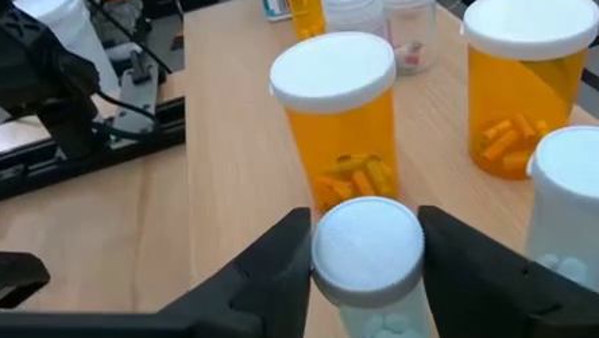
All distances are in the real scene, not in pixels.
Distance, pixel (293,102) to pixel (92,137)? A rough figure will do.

42 centimeters

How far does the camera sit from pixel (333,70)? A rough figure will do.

15 centimeters

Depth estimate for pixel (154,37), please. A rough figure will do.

296 centimeters

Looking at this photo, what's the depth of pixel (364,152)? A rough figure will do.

16 centimeters

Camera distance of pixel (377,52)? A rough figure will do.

15 centimeters

